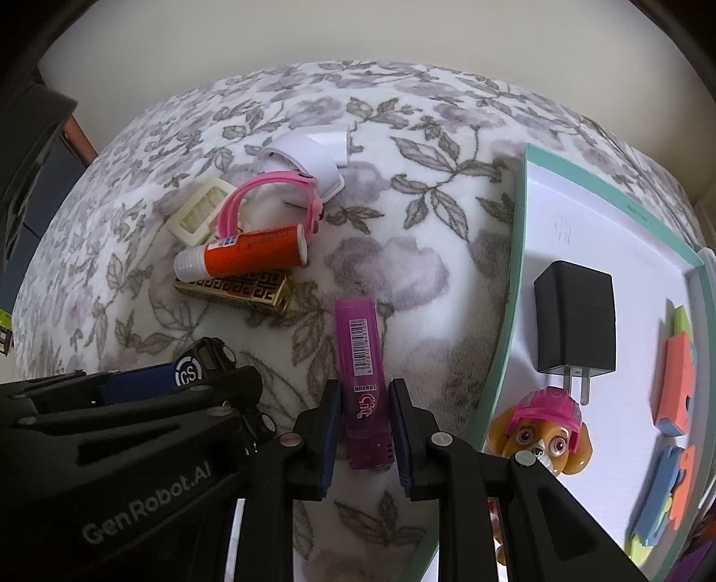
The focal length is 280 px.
The distance between the lens and point column 202, row 398 is 6.9 cm.
The distance between the lens and the black charger at pixel column 575, row 318 is 9.7 cm.
The distance between the lens and the purple marker at pixel column 363, row 372 is 11.9 cm.
The distance between the lens and point column 349, row 396 is 11.6 cm.
The distance between the lens and point column 270, row 401 is 12.8 cm.
